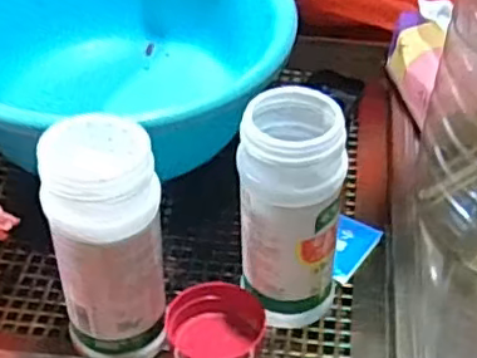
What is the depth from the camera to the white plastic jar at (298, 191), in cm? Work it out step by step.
Opposite edges: (292, 85), (292, 329)
True size across the line of sight ≈ 15.5 cm
Size in the image = 329 − 85 = 244 px
Focal length ≈ 740 px
Depth = focal length × true size / size in the image = 740 × 15.5 / 244 = 47.0 cm
